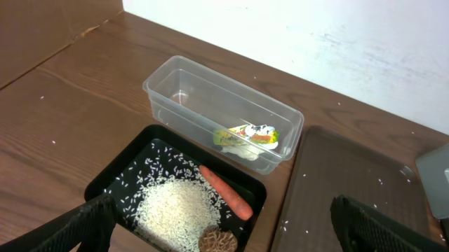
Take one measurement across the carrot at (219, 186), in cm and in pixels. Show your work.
True size ≈ 13.4 cm
Opposite edges: (200, 167), (250, 217)
Size in pixels = sqrt((250 - 200)^2 + (217 - 167)^2) = 71 px
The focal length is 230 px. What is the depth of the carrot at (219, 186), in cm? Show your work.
Depth = focal length * true size / size in pixels = 230 * 13.4 / 71 = 43.4 cm
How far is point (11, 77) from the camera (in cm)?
50.9
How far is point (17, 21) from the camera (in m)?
0.474
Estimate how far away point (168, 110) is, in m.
0.457
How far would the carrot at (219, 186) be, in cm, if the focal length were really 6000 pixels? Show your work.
Depth = focal length * true size / size in pixels = 6000 * 13.4 / 71 = 1132.4 cm
